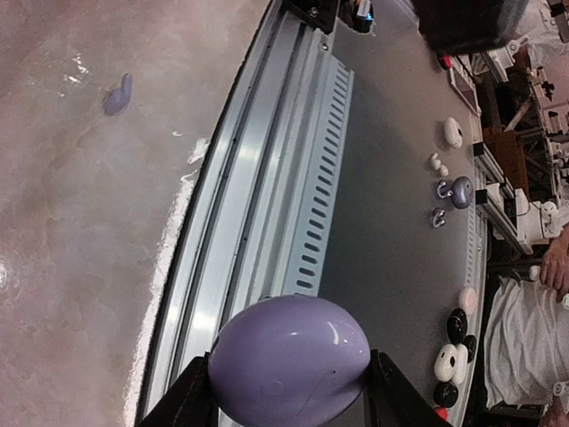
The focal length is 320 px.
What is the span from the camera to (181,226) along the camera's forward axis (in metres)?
0.214

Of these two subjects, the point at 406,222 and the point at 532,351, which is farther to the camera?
the point at 532,351

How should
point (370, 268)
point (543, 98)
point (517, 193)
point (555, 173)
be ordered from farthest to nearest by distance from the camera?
1. point (543, 98)
2. point (555, 173)
3. point (517, 193)
4. point (370, 268)

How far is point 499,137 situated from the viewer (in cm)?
227.4

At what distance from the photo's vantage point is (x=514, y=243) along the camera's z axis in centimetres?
69.0

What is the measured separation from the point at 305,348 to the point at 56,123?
0.201m

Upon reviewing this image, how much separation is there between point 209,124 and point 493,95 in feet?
12.674

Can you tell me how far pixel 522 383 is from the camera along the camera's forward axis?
577 millimetres

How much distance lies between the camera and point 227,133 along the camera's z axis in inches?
9.59

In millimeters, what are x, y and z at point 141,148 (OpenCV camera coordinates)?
(-98, -45, 201)

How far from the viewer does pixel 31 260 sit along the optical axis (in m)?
0.148

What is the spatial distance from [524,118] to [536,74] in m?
0.656

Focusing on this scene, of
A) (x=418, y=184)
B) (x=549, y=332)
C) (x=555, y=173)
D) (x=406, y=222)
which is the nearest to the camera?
(x=406, y=222)

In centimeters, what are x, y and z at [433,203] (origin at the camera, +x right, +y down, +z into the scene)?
(21.6, -1.5, 42.7)

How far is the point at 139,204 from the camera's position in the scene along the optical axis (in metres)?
0.196

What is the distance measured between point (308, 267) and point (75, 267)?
18.3cm

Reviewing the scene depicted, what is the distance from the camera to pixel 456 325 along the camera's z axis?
40.5 cm

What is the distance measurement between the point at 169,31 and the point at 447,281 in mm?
474

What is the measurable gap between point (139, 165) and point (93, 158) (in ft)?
0.107

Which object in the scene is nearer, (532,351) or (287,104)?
(287,104)

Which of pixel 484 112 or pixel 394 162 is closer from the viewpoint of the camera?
pixel 394 162

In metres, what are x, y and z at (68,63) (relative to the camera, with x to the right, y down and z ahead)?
(-0.152, -0.105, 0.171)

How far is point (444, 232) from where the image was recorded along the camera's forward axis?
1.438 feet
